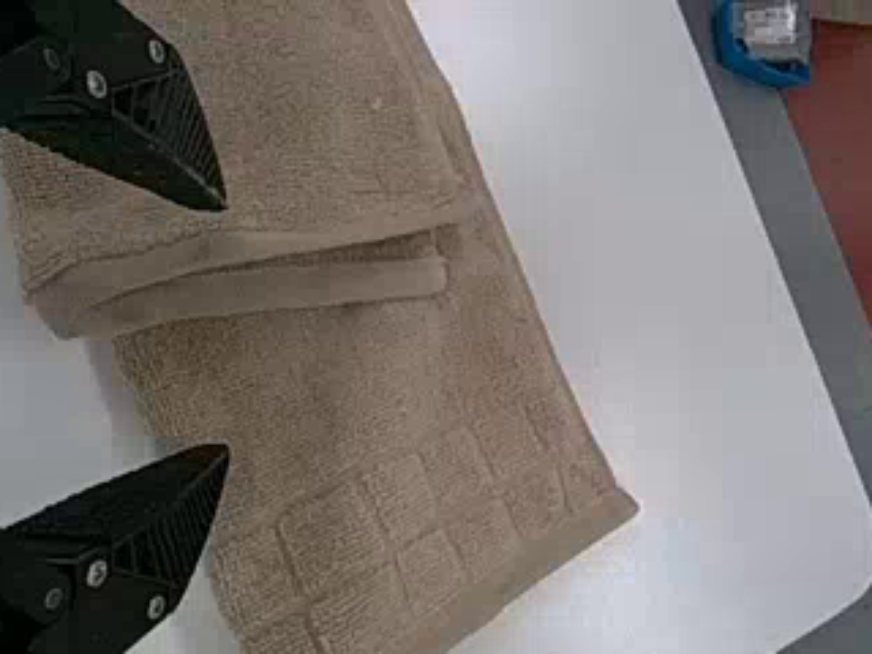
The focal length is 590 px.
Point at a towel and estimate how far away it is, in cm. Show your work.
Position in the image: (421, 483)
Edge pixels: (138, 405), (497, 214)
Size in pixels = sqrt((497 - 138)**2 + (405 - 214)**2) = 407 px
Actual size ~ 17.2 cm
Distance = focal length * actual size / size in pixels = 590 * 17.2 / 407 = 24.9 cm
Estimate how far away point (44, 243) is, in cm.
19.9
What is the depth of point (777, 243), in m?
1.660
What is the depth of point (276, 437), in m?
0.220
